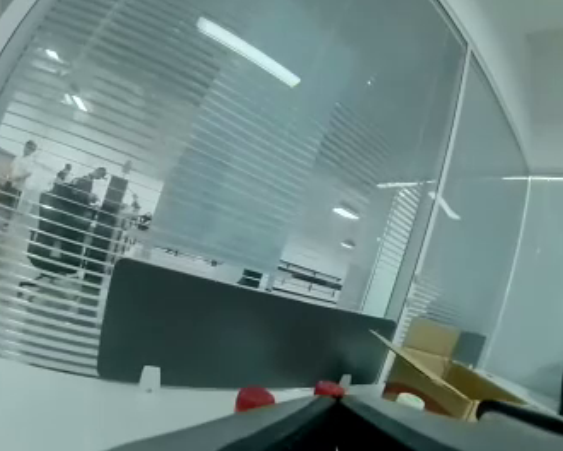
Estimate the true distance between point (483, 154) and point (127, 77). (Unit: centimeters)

147.5

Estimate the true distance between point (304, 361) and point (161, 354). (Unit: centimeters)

35.0

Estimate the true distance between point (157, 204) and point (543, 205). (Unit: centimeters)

240.4

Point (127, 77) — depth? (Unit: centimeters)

47.3

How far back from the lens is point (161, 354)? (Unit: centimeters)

45.8

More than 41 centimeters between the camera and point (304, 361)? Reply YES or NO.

YES

